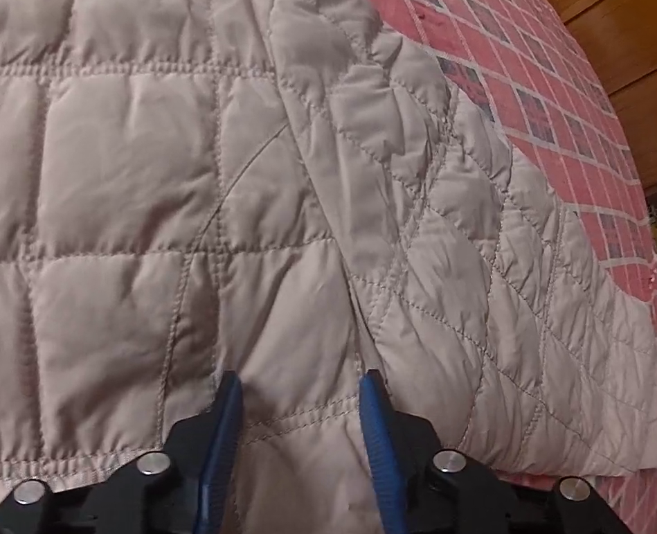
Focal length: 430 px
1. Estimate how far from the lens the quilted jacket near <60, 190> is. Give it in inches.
4.3
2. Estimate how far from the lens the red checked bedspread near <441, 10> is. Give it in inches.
10.9
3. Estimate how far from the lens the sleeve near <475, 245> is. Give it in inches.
7.4
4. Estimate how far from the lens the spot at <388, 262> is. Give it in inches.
6.2
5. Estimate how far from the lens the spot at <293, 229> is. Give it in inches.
5.6
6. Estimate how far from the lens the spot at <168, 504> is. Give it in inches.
2.7
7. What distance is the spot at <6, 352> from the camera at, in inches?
3.5
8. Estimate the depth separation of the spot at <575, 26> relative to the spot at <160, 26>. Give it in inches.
43.4
